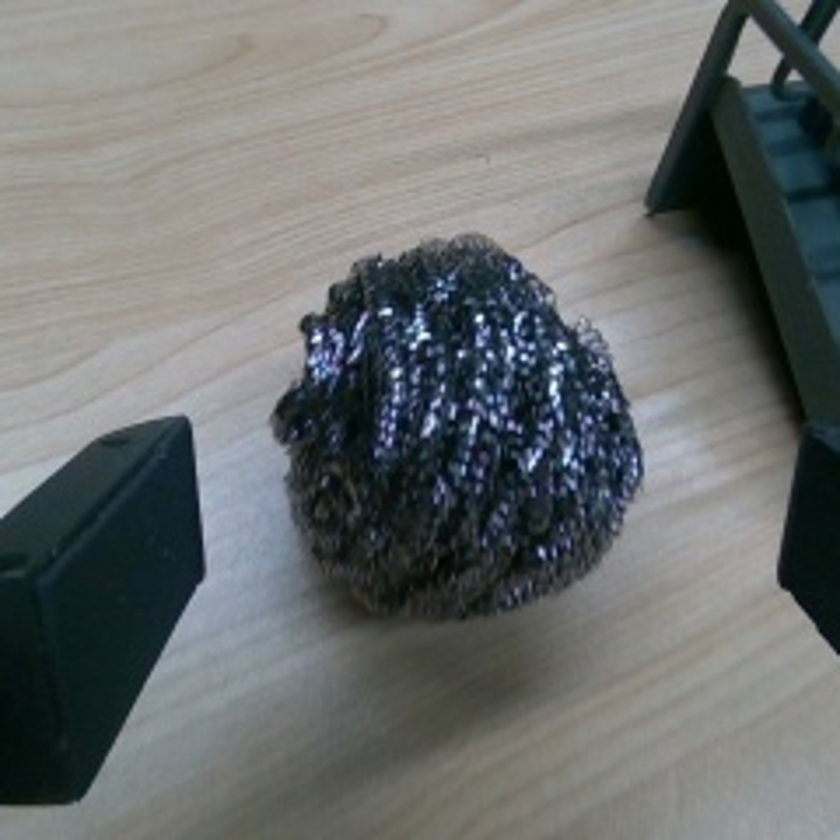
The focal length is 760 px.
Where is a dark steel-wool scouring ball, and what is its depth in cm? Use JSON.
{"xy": [453, 414], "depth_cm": 10.1}
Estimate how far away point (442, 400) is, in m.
0.102
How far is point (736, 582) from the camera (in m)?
0.149
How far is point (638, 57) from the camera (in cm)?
23.6
